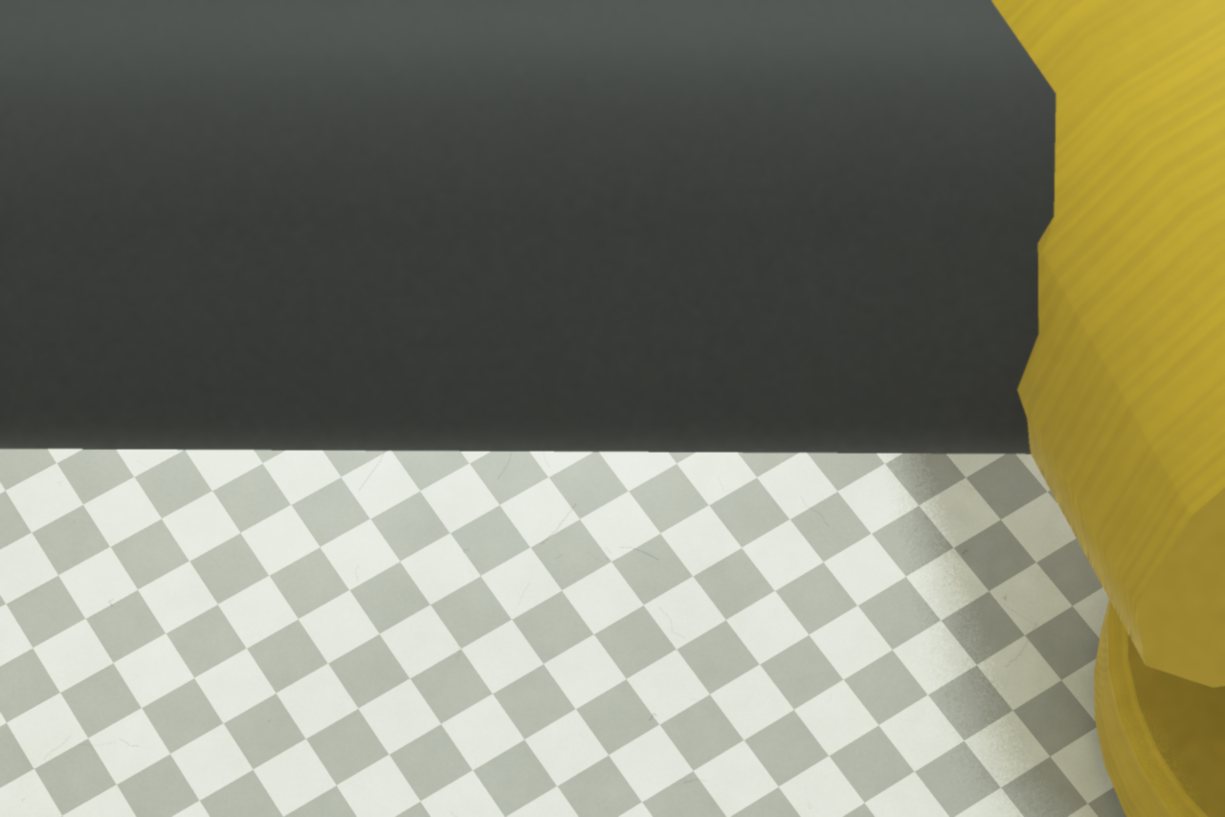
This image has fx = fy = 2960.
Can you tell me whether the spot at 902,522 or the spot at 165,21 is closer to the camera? The spot at 165,21
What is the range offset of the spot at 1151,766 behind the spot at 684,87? About 21.1 cm
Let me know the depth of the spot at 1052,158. About 44.0 cm
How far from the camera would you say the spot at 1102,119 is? About 43.4 cm
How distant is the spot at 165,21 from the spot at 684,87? About 8.7 cm
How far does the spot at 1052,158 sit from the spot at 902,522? About 30.1 cm
